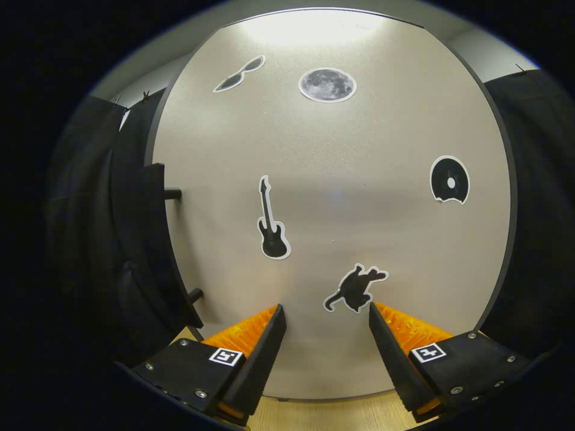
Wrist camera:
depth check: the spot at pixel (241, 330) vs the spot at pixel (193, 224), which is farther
That would be the spot at pixel (193, 224).
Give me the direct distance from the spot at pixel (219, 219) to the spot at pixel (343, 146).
Approximately 11.5 cm.
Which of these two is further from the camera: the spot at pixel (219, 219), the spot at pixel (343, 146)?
Farther: the spot at pixel (219, 219)
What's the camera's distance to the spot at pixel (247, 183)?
Maybe 14.3 cm.
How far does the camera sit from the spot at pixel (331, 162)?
I'd estimate 13.2 cm.
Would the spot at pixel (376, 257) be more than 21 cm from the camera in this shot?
No
